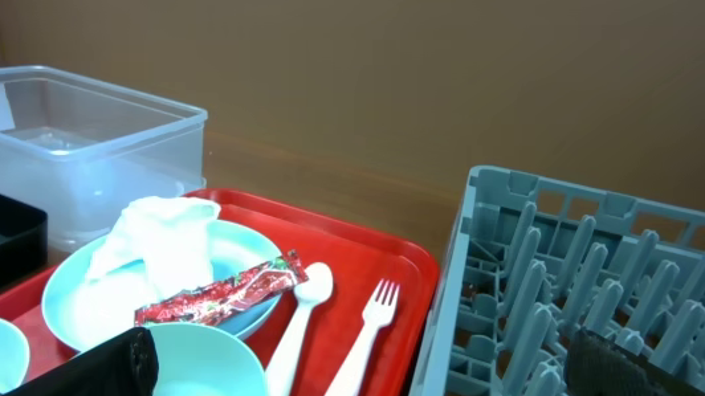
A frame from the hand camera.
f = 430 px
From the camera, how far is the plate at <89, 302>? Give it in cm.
34.9 cm.
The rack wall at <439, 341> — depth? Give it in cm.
21.9 cm.
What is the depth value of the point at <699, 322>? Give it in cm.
29.4 cm.
